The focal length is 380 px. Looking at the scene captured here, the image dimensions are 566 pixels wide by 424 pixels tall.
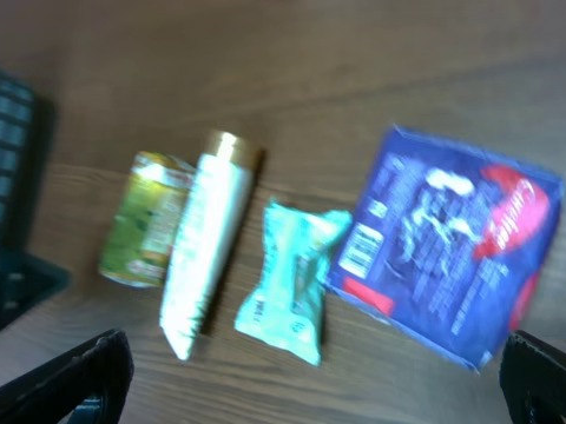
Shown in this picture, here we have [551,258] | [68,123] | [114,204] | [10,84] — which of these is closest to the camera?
[551,258]

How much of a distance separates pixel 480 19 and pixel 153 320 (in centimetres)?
43.1

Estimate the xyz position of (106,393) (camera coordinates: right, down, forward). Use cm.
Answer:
(-3.9, 4.1, 8.9)

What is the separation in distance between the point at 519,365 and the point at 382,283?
166 millimetres

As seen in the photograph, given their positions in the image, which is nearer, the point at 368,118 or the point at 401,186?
the point at 401,186

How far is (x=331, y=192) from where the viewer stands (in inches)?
13.52

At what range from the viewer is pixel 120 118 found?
52.9 cm

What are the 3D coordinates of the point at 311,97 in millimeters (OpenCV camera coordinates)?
(29, -113, 375)

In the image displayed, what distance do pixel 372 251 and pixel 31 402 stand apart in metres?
0.213

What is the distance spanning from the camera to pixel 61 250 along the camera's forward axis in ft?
1.777

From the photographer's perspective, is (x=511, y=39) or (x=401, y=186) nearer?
(x=401, y=186)

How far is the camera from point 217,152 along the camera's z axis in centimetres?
36.1

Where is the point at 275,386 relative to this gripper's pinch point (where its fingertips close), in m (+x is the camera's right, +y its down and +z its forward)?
(-0.014, 0.120, 0.244)

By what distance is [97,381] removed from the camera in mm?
85

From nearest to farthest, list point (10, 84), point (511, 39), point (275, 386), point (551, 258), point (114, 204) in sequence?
point (551, 258) → point (511, 39) → point (275, 386) → point (114, 204) → point (10, 84)

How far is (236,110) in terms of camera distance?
0.424m

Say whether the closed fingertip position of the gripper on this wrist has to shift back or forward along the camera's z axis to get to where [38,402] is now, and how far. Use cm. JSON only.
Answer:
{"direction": "back", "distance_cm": 2.6}

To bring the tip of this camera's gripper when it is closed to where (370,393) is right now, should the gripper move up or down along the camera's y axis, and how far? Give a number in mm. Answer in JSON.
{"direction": "down", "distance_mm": 108}

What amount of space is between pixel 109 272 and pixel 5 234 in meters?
0.271

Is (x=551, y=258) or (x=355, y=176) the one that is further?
(x=355, y=176)

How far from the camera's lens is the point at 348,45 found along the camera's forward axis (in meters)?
0.364

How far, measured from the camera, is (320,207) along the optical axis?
0.347 m

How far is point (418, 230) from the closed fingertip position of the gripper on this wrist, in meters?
0.168

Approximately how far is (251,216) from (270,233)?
0.062 metres

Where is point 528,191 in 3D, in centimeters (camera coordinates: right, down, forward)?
(14.4, -1.2, 21.2)

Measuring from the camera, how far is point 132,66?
1.771 feet

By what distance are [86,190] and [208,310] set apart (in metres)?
0.271
